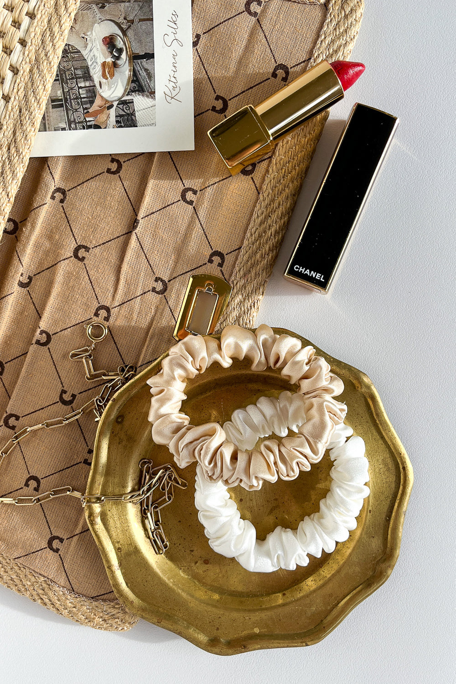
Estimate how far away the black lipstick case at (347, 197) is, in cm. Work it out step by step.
Endpoints: (378, 109), (305, 285)
Actual size ≈ 7.5 cm
Apparent size = √((378 − 305)² + (285 − 109)²) = 191 px
Focal length ≈ 910 px
Distance = focal length × actual size ÷ apparent size = 910 × 7.5 ÷ 191 = 35.7 cm
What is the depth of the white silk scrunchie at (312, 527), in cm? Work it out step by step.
Endpoints: (198, 519), (368, 469)
Actual size ≈ 6.8 cm
Apparent size = √((368 − 198)² + (519 − 469)²) = 177 px
Distance = focal length × actual size ÷ apparent size = 910 × 6.8 ÷ 177 = 35.0 cm
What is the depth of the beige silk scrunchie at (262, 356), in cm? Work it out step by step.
Endpoints: (149, 411), (346, 411)
Actual size ≈ 7.3 cm
Apparent size = 346 − 149 = 197 px
Distance = focal length × actual size ÷ apparent size = 910 × 7.3 ÷ 197 = 33.7 cm
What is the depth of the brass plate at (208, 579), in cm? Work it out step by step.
Endpoints: (86, 491), (410, 491)
Actual size ≈ 13.1 cm
Apparent size = 410 − 86 = 324 px
Distance = focal length × actual size ÷ apparent size = 910 × 13.1 ÷ 324 = 36.8 cm
